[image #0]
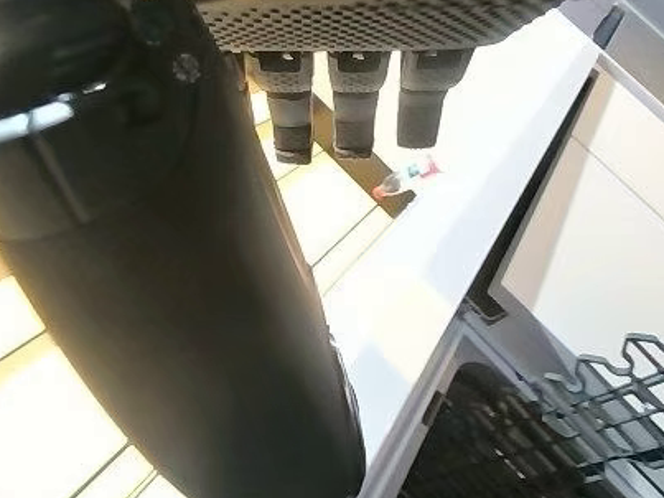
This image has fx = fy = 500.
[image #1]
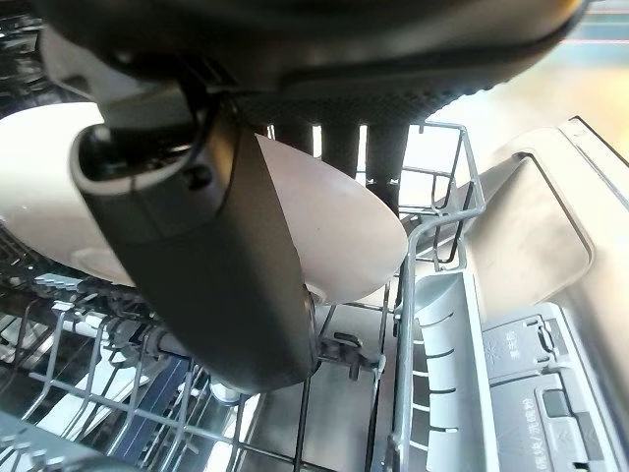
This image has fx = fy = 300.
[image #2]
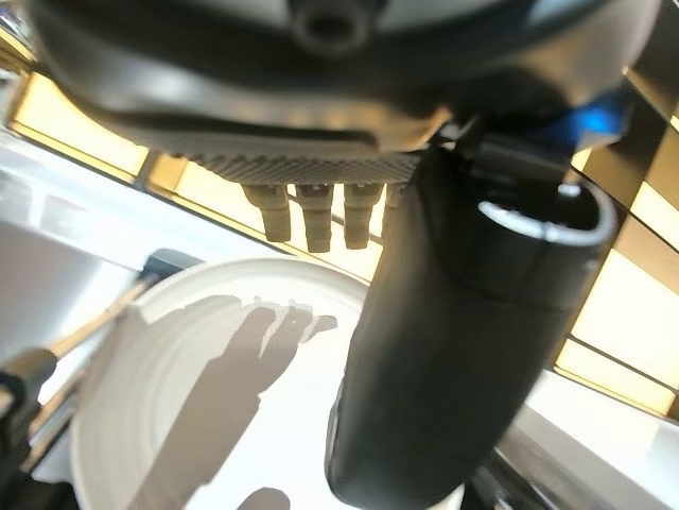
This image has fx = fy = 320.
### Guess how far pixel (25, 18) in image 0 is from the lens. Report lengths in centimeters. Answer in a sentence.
It's about 5.0 cm away.

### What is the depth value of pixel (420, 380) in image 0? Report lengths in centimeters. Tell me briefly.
Approximately 32.3 cm.

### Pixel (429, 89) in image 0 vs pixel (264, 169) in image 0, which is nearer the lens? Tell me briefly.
Should be pixel (264, 169) in image 0.

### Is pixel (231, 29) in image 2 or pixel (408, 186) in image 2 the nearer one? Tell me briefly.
Pixel (231, 29) in image 2, by the look of it.

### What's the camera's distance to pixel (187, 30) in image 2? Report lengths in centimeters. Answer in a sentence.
I'd estimate 3.9 cm.

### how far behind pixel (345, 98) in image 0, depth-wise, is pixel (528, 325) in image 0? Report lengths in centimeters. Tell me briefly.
Estimated 28.2 cm.

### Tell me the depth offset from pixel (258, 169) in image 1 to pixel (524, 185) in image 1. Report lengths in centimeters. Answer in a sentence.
Pixel (524, 185) in image 1 is 22.3 cm farther back.

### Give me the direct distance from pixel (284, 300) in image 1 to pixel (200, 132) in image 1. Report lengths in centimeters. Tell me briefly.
Around 4.0 cm.

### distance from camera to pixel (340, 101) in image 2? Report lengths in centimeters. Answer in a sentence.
Its depth is about 4.7 cm.

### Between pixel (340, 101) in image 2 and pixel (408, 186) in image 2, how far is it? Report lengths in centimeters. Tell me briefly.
~2.0 cm

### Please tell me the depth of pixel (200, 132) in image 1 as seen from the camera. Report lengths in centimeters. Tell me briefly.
Somewhere near 4.8 cm.

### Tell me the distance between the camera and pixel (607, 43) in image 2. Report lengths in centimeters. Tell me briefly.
About 4.3 cm from the camera.

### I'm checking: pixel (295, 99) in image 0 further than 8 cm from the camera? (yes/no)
Yes

